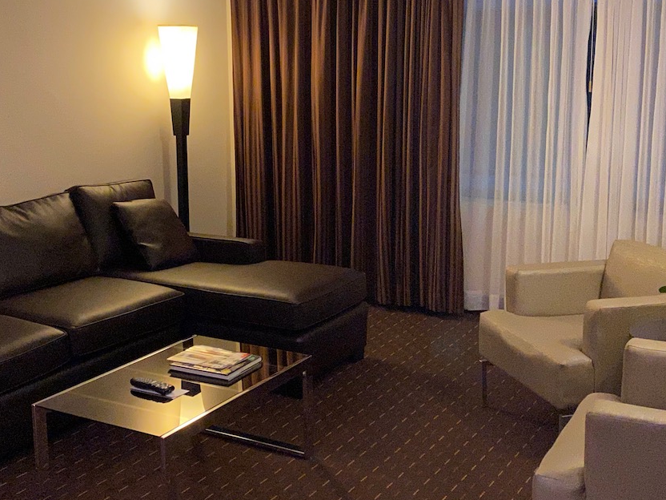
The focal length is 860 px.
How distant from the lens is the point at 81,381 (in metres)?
3.83

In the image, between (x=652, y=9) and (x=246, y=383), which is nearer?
(x=246, y=383)

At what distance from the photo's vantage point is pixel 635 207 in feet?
16.4

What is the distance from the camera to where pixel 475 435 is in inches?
150

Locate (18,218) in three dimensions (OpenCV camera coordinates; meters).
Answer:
(-1.62, -0.16, 4.39)

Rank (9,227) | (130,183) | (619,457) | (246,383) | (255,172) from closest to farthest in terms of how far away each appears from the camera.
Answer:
(619,457), (246,383), (9,227), (130,183), (255,172)

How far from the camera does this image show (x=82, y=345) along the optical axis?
12.4 ft

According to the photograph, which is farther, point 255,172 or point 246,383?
point 255,172

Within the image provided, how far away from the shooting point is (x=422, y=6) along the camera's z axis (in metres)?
5.35

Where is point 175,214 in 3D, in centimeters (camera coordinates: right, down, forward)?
(-95, -22, 519)

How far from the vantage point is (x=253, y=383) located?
3.29 meters

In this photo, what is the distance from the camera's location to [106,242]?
482 centimetres

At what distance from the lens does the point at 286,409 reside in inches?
162

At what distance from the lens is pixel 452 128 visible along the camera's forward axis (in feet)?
17.7

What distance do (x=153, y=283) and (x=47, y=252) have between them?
1.85ft

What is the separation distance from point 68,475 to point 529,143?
332 centimetres

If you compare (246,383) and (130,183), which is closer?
(246,383)

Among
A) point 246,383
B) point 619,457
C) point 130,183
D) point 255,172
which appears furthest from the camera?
point 255,172

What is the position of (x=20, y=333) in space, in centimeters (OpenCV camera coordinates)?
(-131, 35, 359)

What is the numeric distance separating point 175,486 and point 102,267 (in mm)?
2239

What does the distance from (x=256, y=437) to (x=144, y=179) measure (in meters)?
2.40

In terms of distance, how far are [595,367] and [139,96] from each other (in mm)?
3373

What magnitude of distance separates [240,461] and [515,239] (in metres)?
2.62
